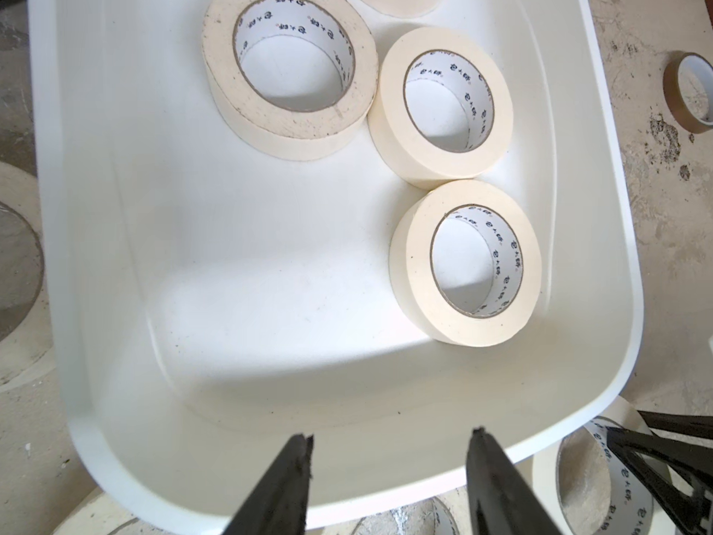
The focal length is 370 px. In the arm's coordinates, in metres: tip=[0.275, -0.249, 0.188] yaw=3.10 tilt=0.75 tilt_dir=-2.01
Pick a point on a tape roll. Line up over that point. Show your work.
Tape roll: at (274, 2)
Going straight down, the gripper lands at: (309, 379)
Offset right in the image ~ -0.041 m
Offset up in the image ~ 0.239 m
Image right, in the arm's axes = (cos(yaw), sin(yaw)) = (cos(3.10), sin(3.10)) = (-0.999, 0.042)
Image up, in the arm's axes = (-sin(yaw), cos(yaw)) = (-0.042, -0.999)
Move = offset right * image right + offset up * image up = -0.041 * (-0.999, 0.042) + 0.239 * (-0.042, -0.999) = (0.031, -0.240) m
Target = tip + move = (0.275, -0.249) + (0.031, -0.240) = (0.306, -0.489) m
Distance to move = sqrt(0.031**2 + (-0.240)**2) = 0.242 m
Lined up already (within 0.02 m)? 0.242 >= 0.02, so no
